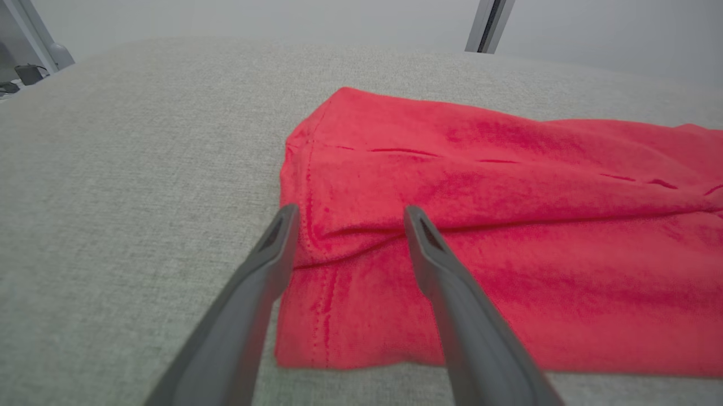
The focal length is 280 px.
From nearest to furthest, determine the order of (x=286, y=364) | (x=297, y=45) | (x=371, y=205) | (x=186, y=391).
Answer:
(x=186, y=391) < (x=286, y=364) < (x=371, y=205) < (x=297, y=45)

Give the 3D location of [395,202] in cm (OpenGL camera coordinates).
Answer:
(1.5, -0.4, -12.2)

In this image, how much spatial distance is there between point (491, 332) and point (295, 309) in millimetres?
72

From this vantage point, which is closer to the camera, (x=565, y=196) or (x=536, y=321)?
(x=536, y=321)

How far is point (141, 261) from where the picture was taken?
0.12 meters

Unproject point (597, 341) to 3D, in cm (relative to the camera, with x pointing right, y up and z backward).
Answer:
(9.3, -5.8, -10.5)

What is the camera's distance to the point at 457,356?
0.06 meters

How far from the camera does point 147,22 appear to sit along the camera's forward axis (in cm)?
61.7

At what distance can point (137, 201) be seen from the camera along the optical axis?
5.57 inches

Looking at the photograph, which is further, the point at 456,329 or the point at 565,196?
the point at 565,196

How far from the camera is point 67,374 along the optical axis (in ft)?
0.30

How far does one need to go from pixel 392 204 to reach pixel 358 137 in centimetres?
5.0

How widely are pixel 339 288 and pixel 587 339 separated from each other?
0.10 m

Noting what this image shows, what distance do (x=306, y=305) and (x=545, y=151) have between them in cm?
15.0

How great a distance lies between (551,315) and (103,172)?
238 millimetres

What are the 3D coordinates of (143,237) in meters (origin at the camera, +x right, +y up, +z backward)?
(-0.102, -0.020, -0.128)

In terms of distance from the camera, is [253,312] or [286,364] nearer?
[253,312]

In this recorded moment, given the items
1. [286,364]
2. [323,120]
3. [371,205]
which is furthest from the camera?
[323,120]

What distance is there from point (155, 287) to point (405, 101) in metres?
0.16

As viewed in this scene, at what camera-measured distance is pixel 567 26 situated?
575 millimetres

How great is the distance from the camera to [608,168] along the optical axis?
149 mm

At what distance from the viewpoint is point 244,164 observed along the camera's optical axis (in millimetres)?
162

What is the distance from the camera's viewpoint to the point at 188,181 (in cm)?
15.2
